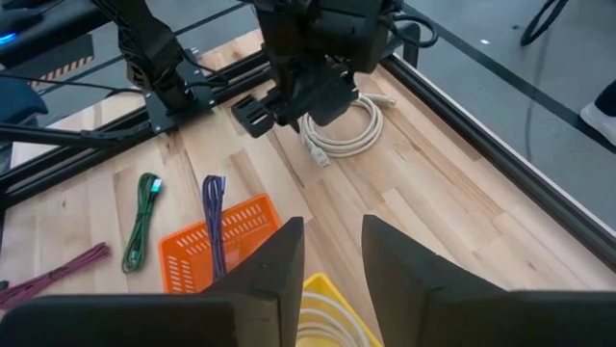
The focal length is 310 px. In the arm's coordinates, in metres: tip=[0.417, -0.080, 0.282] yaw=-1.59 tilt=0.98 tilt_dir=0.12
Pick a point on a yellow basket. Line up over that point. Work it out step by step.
Yellow basket: at (318, 284)
Spot straight below the gripper: (362, 329)
Offset right in the image ≈ -0.044 m
Offset up in the image ≈ 0.050 m
Image right, in the arm's axes = (cos(yaw), sin(yaw)) = (cos(-1.59), sin(-1.59)) = (-0.019, -1.000)
Image up, in the arm's axes = (-sin(yaw), cos(yaw)) = (1.000, -0.019)
Move = offset right × image right + offset up × image up = -0.044 × (-0.019, -1.000) + 0.050 × (1.000, -0.019) = (0.051, 0.043) m
New position = tip + move = (0.417, -0.080) + (0.051, 0.043) = (0.468, -0.037) m
Distance to move = √(0.051² + 0.043²) = 0.067 m
Already lined up (within 0.02 m)? 0.067 ≥ 0.02, so no
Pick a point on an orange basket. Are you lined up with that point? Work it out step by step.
Orange basket: at (251, 221)
Spot straight below the gripper: (362, 329)
Offset right in the image ≈ -0.139 m
Offset up in the image ≈ 0.147 m
Image right, in the arm's axes = (cos(yaw), sin(yaw)) = (cos(-1.59), sin(-1.59)) = (-0.019, -1.000)
Image up, in the arm's axes = (-sin(yaw), cos(yaw)) = (1.000, -0.019)
Move = offset right × image right + offset up × image up = -0.139 × (-0.019, -1.000) + 0.147 × (1.000, -0.019) = (0.150, 0.136) m
New position = tip + move = (0.417, -0.080) + (0.150, 0.136) = (0.567, 0.056) m
Distance to move = √(0.150² + 0.136²) = 0.202 m
Lined up (within 0.02 m)? 0.202 ≥ 0.02, so no
